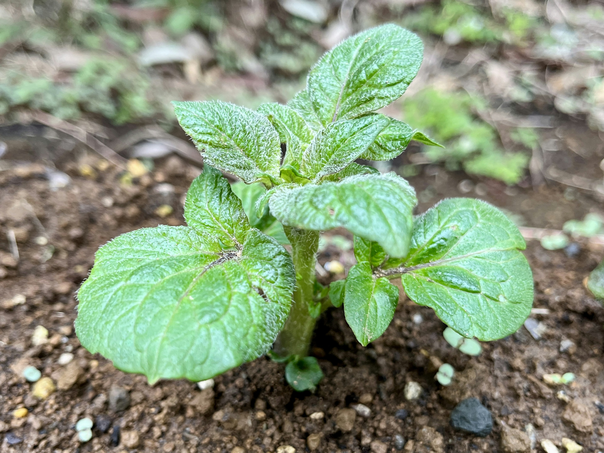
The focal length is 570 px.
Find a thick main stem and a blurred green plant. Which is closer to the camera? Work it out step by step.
Thick main stem: at (301, 296), depth ≈ 16.3 cm
Blurred green plant: at (466, 136), depth ≈ 31.2 cm
Compare the depths: 16.3 < 31.2
Answer: thick main stem
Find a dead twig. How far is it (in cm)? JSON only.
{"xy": [79, 136], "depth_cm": 26.6}
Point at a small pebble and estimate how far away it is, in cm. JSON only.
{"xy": [472, 417], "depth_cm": 16.9}
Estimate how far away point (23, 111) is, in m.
0.270
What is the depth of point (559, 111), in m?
0.348
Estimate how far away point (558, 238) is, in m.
0.244
